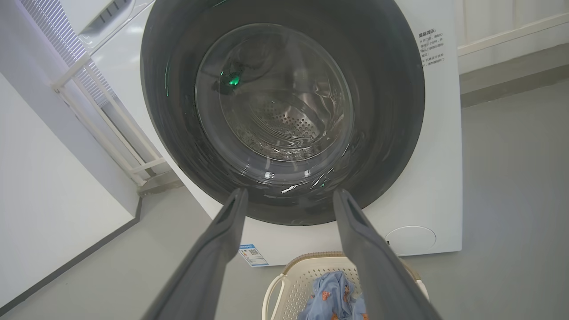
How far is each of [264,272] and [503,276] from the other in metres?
0.56

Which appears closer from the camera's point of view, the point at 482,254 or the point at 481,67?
the point at 482,254

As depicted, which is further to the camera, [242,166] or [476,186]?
[476,186]

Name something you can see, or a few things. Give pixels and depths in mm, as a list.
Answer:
- white wall [45,178]: 1184 mm
- door [391,111]: 304 mm

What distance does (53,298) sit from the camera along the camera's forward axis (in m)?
1.05

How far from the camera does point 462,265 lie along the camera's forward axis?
0.46 metres

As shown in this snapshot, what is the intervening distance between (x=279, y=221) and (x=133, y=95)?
1.266 feet

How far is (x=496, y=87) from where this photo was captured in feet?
3.21

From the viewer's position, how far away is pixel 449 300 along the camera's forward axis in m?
0.42

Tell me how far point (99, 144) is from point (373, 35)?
1.82 m

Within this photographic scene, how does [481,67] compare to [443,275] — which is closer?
[443,275]

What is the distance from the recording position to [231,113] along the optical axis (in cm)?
43.2

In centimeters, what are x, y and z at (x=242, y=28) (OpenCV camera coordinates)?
(-5.8, -19.2, 31.6)

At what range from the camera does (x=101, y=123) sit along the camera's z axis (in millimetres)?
1469

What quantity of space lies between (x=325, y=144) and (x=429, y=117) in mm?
173

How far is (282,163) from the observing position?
46.9 cm

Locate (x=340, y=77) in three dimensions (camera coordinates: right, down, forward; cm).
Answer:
(8.6, -12.3, 32.3)

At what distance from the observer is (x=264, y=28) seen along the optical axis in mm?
309
